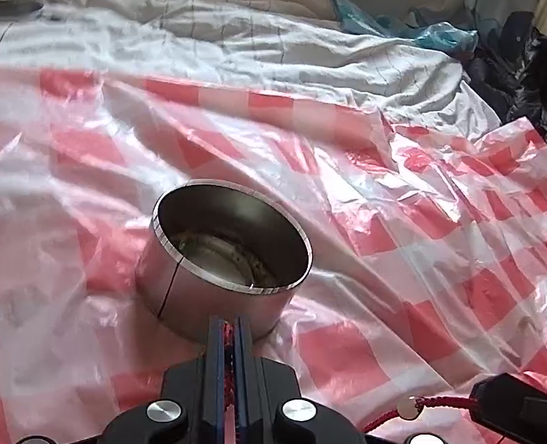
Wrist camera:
Query: Camera-to-surface at <183, 33> range?
Result: 64.4 cm
Query: Find a round steel tin. Give the pixel, then the depth in cm. If it isn't there, say 'N/A'.
Result: <223, 249>, 28.4 cm
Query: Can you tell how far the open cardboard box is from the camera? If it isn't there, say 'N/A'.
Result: N/A
Query: what depth is the surface at <83, 42> at
Result: 45.3 cm
